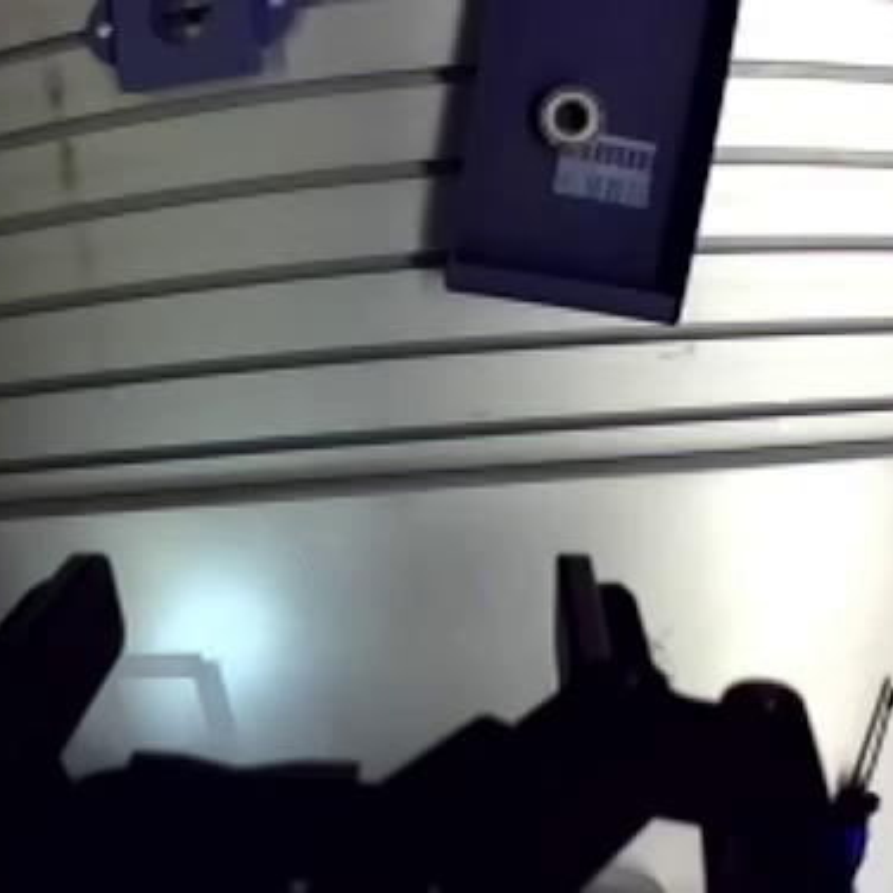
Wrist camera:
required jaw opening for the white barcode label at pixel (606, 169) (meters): 0.048
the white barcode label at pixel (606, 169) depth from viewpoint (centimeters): 46.2
